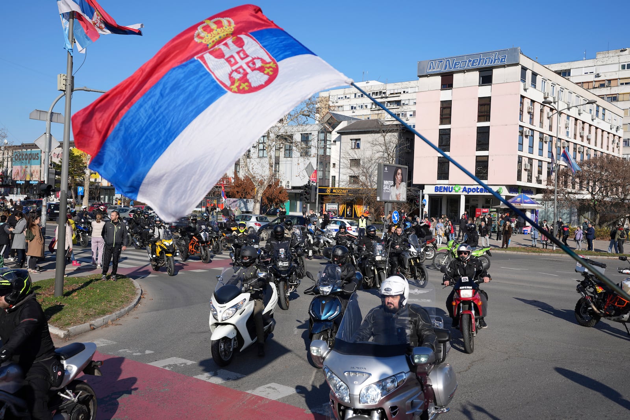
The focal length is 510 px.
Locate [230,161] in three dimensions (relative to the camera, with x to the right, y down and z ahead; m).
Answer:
(-0.61, -0.35, 3.69)

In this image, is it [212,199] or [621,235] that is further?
[212,199]

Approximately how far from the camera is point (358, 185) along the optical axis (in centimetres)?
5466

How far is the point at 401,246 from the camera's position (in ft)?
48.8

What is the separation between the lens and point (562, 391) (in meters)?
6.02

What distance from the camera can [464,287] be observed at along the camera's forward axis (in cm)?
795

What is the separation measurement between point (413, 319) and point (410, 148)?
5523 cm

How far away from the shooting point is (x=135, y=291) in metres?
12.4

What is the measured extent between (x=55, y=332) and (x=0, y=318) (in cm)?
441

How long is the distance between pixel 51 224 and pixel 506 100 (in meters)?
40.9

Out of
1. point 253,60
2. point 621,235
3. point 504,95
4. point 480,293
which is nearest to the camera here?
point 253,60

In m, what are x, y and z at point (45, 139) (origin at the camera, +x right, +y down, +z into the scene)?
(-9.09, -2.38, 17.16)

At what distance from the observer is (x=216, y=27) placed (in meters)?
4.12

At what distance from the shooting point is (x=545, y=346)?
8.17 meters

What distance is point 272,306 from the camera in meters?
8.12

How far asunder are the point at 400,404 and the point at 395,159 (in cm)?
5183

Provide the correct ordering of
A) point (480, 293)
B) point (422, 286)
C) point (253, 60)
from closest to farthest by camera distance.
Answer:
point (253, 60)
point (422, 286)
point (480, 293)

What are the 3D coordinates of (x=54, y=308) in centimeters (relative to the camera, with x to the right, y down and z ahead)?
(-497, 187, 973)

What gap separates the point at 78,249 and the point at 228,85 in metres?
21.5

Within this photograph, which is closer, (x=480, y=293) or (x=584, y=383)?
(x=584, y=383)

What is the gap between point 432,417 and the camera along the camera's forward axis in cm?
438

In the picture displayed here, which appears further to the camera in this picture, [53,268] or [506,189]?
[506,189]

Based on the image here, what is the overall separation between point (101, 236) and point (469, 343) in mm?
12432
